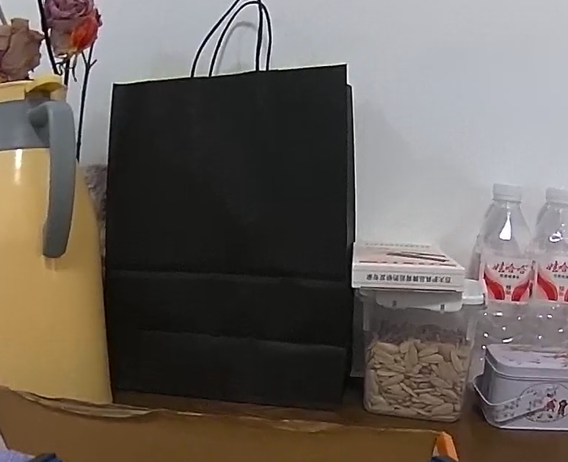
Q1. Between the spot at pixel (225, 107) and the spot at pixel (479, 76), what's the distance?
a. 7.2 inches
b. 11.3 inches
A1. b.

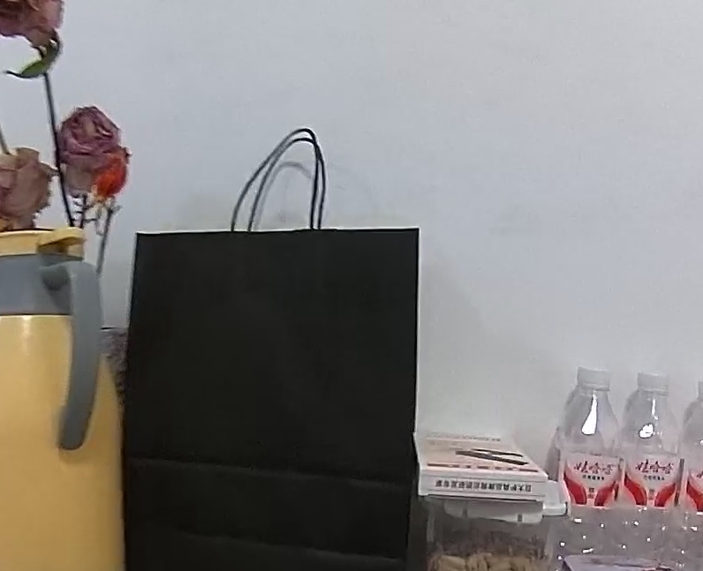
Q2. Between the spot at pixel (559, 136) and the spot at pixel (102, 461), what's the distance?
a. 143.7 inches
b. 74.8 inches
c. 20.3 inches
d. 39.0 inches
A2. c.

